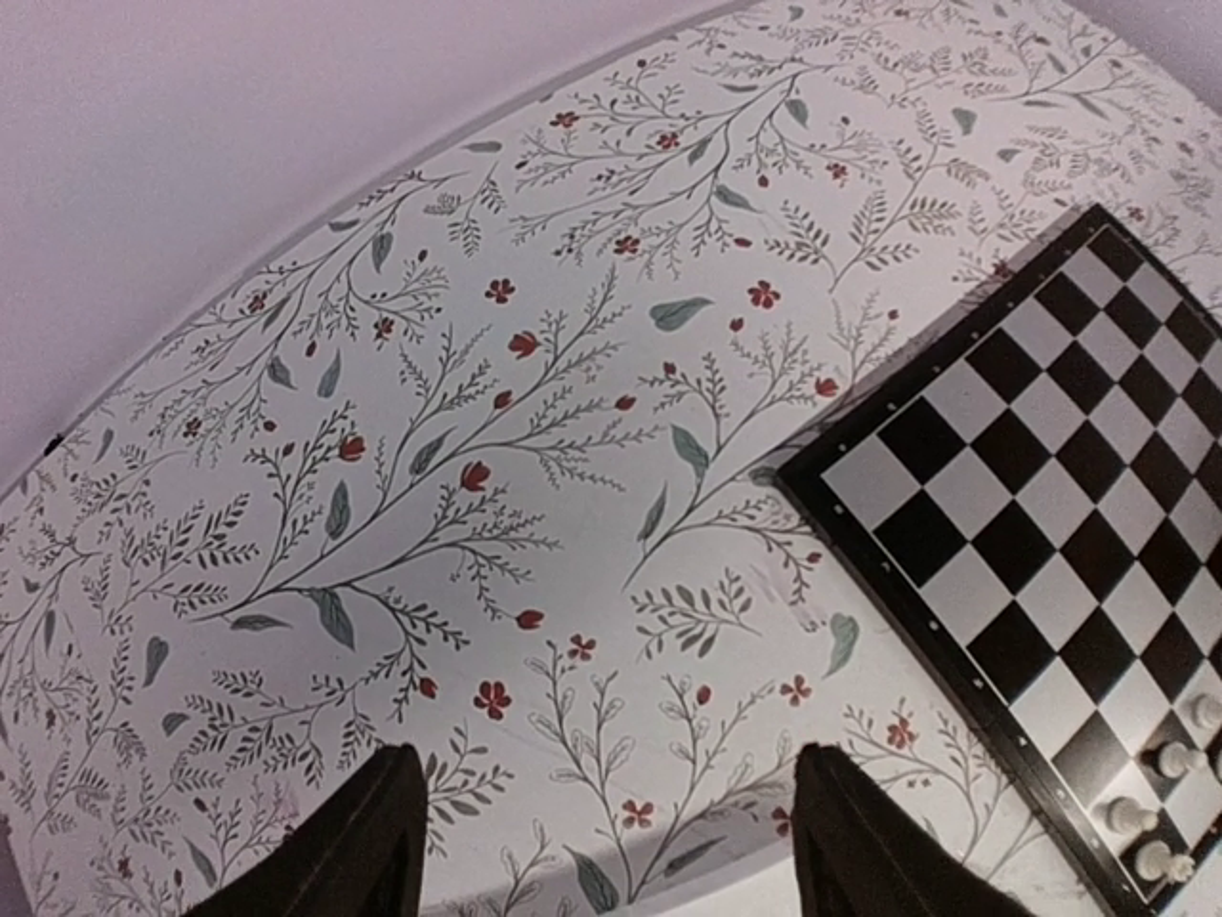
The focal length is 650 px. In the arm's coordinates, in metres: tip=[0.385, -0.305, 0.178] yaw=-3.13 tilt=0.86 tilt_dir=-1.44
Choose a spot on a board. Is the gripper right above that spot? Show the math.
Board: pixel (1020, 491)
Going straight down, the gripper lands at: (666, 740)
Error right in the picture ≈ 0.162 m
Error up in the picture ≈ 0.091 m
Picture right, in the arm's axes = (cos(yaw), sin(yaw)) = (cos(-3.13), sin(-3.13)) = (-1.000, -0.012)
Picture up, in the arm's axes = (-sin(yaw), cos(yaw)) = (0.012, -1.000)
Move = error right * picture right + error up * picture up = 0.162 * (-1.000, -0.012) + 0.091 * (0.012, -1.000) = (-0.161, -0.093) m
New position = tip + move = (0.385, -0.305) + (-0.161, -0.093) = (0.224, -0.398) m
Length of the move = sqrt((-0.161)^2 + (-0.093)^2) = 0.186 m
Lined up (within 0.02 m)? 0.186 >= 0.02, so no
